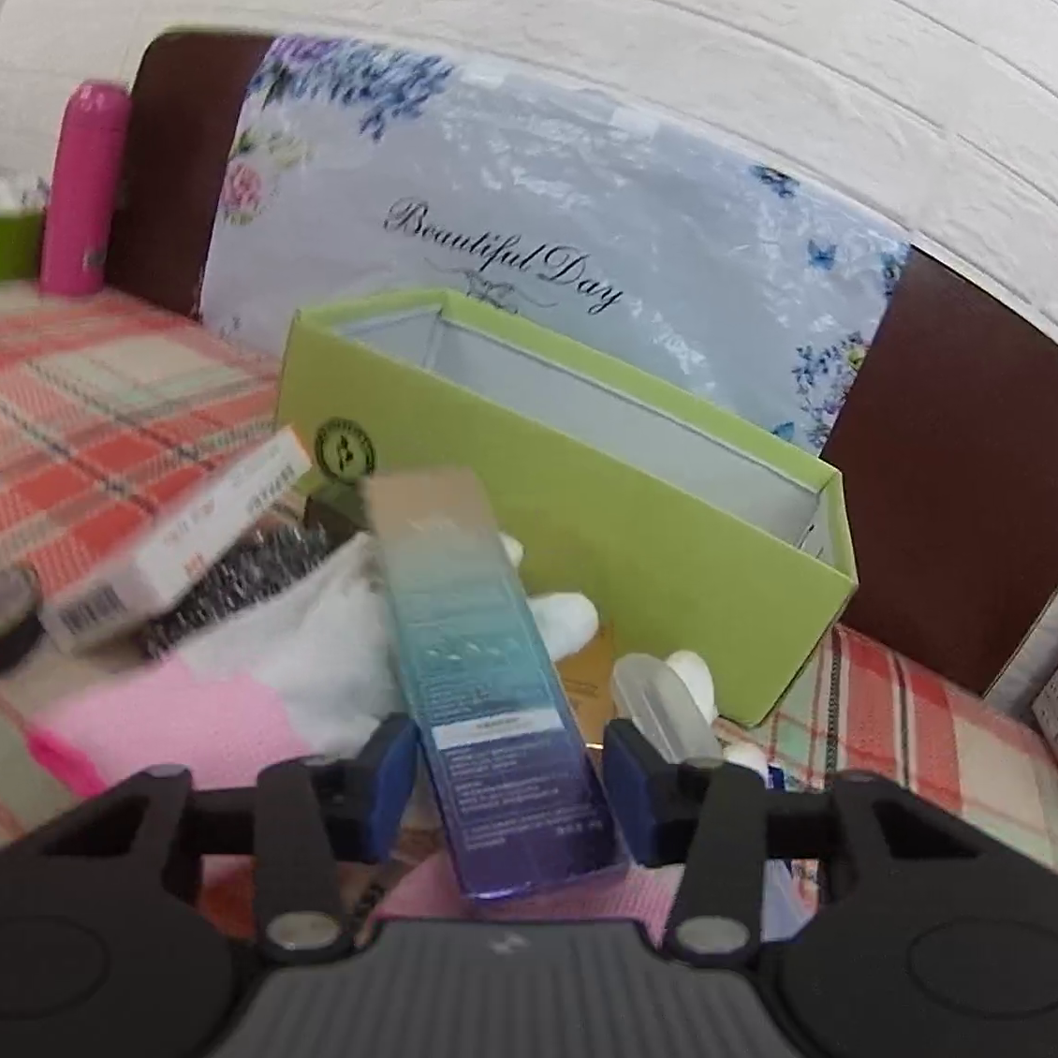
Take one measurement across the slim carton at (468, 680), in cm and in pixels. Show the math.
Actual size ~ 3.3 cm
Edge pixels: (404, 700), (549, 656)
Apparent size = sqrt((549 - 404)**2 + (700 - 656)**2) = 152 px
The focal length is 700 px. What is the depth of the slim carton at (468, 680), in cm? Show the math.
Depth = focal length * actual size / apparent size = 700 * 3.3 / 152 = 15.2 cm
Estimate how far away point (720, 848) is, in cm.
7.3
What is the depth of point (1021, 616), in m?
0.39
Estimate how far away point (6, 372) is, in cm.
34.0
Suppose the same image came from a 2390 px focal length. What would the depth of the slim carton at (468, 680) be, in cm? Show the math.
Depth = focal length * actual size / apparent size = 2390 * 3.3 / 152 = 51.9 cm
